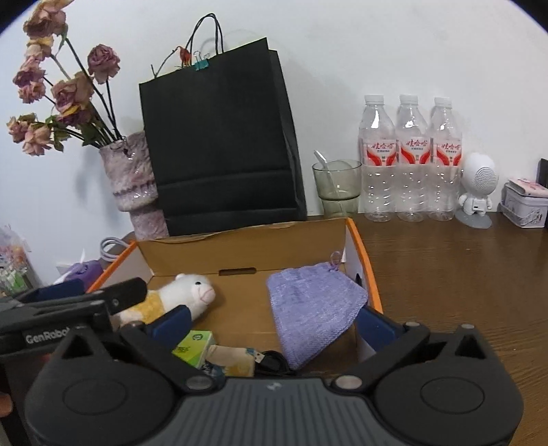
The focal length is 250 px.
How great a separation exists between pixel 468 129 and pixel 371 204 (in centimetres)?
25.9

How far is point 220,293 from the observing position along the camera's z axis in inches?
13.28

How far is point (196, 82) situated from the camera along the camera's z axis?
12.90 inches

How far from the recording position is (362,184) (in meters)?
0.413

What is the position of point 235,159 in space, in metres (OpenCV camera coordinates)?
(-0.062, -0.135, 0.372)

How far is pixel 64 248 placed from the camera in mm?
830

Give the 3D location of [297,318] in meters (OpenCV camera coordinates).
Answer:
(0.023, 0.074, 0.259)

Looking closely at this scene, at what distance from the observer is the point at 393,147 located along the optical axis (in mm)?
361

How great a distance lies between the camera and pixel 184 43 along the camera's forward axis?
364 millimetres

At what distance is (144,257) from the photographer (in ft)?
1.246

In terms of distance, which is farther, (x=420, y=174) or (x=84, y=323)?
(x=420, y=174)

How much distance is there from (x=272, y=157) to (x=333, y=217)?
15.7 cm

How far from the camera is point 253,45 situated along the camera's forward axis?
26.9cm

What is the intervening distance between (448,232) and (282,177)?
29.9cm

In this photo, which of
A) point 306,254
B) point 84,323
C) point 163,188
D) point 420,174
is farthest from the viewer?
point 163,188

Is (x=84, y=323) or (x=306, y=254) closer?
(x=84, y=323)

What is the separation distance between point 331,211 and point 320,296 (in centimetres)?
20.4
